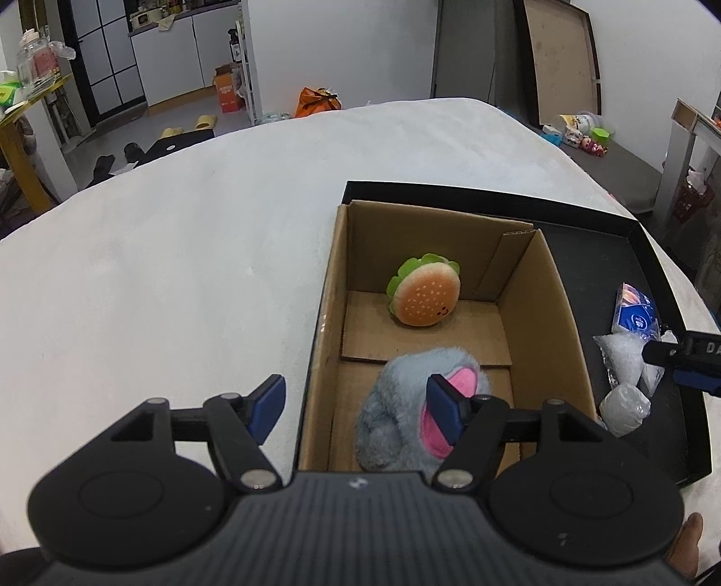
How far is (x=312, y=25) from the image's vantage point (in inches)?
43.12

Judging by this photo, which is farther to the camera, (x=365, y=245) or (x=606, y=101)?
(x=606, y=101)

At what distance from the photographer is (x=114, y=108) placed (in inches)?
82.61

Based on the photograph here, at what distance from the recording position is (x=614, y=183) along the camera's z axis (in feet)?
1.758

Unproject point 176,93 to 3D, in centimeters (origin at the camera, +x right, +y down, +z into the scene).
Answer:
(-139.0, -160.4, 195.9)

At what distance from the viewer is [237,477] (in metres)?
0.059

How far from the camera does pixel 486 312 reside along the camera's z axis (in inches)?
11.40

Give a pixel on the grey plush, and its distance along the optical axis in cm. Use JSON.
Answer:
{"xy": [395, 387], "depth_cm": 17.5}

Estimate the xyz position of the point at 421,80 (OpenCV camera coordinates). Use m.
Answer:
(0.352, -1.177, 1.496)

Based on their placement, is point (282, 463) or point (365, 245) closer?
point (282, 463)

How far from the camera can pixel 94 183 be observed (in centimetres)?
95.6

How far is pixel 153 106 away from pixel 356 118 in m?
2.405

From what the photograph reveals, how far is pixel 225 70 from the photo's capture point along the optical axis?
64.11 inches

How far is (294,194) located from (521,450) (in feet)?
1.279

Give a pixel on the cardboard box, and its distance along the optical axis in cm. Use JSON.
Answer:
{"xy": [559, 288], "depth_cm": 19.5}

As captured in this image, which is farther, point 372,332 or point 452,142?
point 452,142

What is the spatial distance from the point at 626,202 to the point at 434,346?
1.846 feet

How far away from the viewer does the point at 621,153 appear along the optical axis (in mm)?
661

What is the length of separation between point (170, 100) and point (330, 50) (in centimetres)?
157.2
